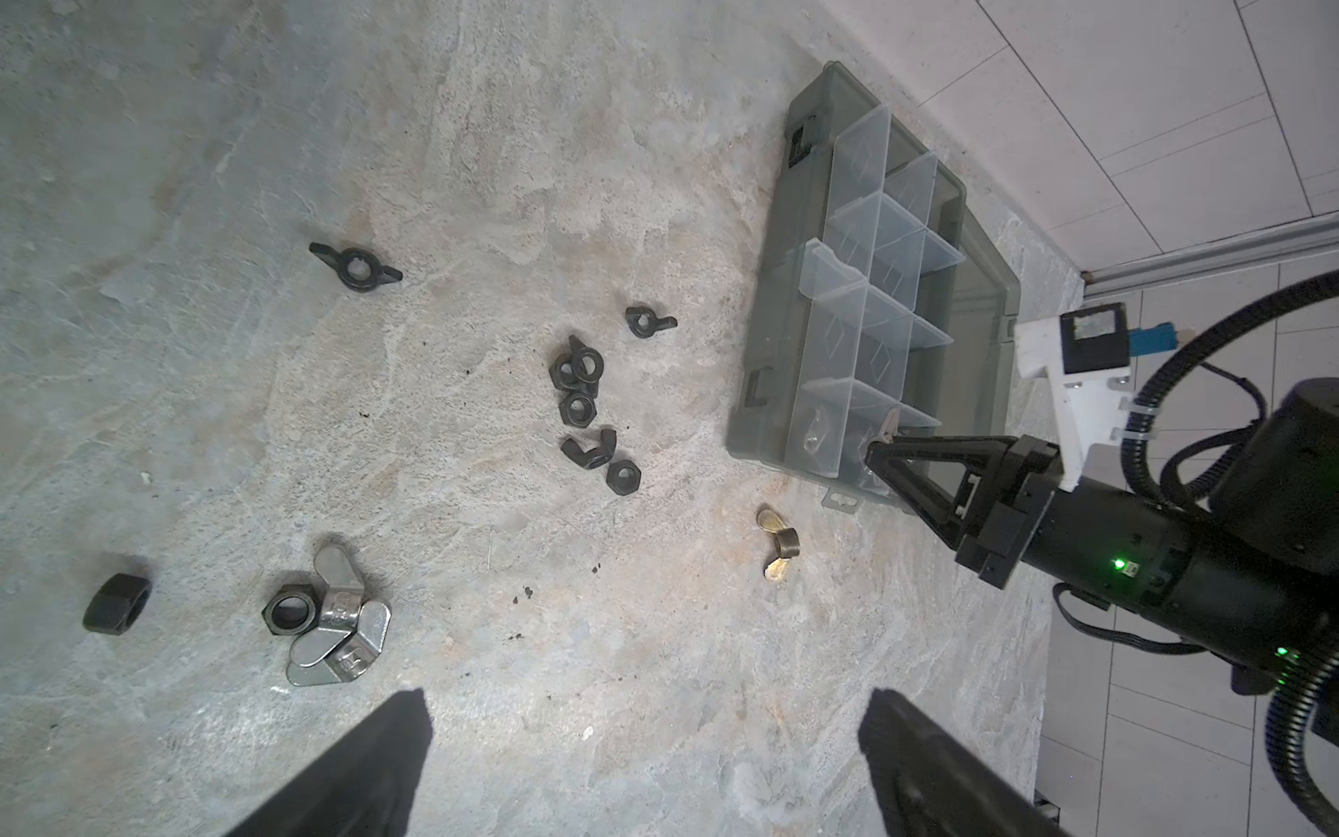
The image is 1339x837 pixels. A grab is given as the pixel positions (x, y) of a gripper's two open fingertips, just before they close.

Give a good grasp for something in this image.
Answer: [[282, 275], [416, 241]]

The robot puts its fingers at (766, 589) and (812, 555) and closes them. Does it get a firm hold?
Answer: No

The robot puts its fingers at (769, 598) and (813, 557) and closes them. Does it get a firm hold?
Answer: No

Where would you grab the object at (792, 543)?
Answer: [[757, 560], [803, 522]]

